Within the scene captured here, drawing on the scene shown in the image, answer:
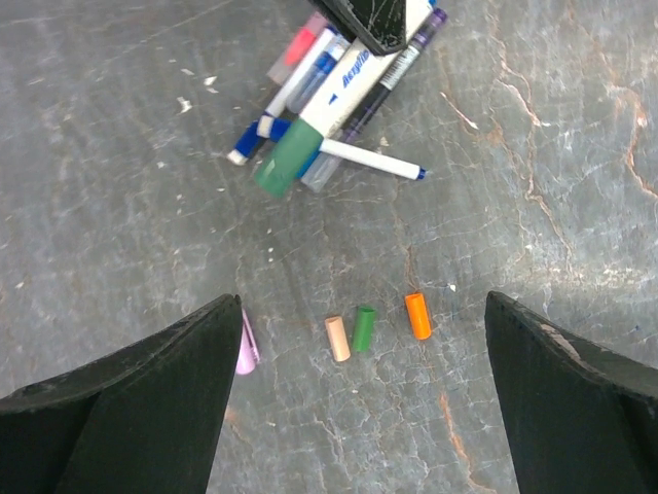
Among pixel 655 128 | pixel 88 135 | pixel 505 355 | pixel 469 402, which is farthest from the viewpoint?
pixel 88 135

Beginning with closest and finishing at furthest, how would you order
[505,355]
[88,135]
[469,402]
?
[505,355] < [469,402] < [88,135]

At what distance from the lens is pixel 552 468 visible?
9.2 centimetres

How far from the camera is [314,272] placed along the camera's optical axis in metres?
0.32

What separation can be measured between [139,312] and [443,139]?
10.23 inches

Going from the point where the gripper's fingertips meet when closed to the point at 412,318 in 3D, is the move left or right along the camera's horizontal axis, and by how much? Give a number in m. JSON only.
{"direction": "right", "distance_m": 0.047}

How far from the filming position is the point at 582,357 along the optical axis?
3.45 inches

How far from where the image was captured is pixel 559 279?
0.29m

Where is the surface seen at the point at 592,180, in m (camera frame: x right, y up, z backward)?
(0.173, 0.044, -0.276)

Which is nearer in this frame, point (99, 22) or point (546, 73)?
point (546, 73)

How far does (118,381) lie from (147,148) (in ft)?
0.92

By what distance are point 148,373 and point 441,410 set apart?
27.4cm

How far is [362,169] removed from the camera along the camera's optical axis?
0.30 metres

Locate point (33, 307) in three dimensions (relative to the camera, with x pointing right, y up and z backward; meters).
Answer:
(-0.232, -0.048, -0.370)

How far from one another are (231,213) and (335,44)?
0.14 metres

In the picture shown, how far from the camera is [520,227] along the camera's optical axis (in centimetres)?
29.0

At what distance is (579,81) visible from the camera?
0.27 meters

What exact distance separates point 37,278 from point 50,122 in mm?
120

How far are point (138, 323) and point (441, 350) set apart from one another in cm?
23.1

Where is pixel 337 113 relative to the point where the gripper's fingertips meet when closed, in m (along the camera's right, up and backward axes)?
(-0.008, 0.070, -0.023)

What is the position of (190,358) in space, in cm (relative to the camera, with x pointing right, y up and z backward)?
(-3.3, -2.7, -10.9)

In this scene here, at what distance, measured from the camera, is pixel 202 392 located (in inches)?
4.56

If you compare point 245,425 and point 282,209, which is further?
point 245,425

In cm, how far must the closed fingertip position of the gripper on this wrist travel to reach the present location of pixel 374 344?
18.1

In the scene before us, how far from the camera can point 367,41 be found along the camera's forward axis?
16.3 centimetres

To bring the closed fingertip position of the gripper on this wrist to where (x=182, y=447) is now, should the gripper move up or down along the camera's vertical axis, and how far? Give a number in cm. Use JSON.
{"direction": "down", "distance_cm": 2.7}
